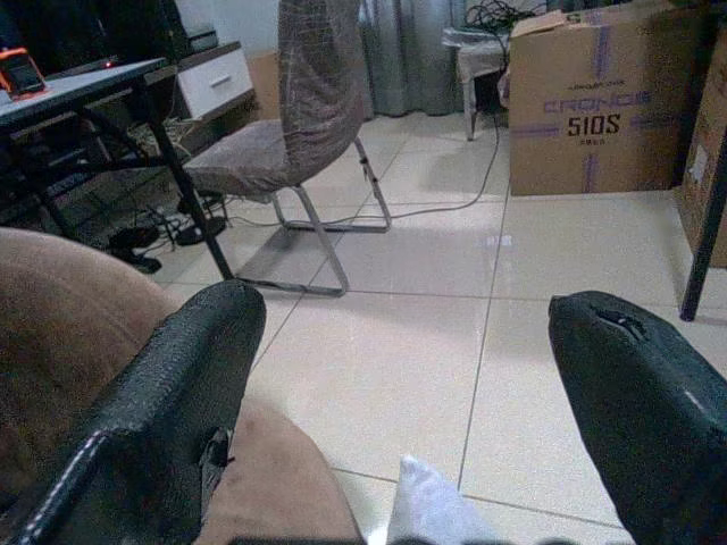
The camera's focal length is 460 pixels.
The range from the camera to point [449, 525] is 410 millimetres.
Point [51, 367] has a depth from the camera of 450 millimetres.
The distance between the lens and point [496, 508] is 797 millimetres.
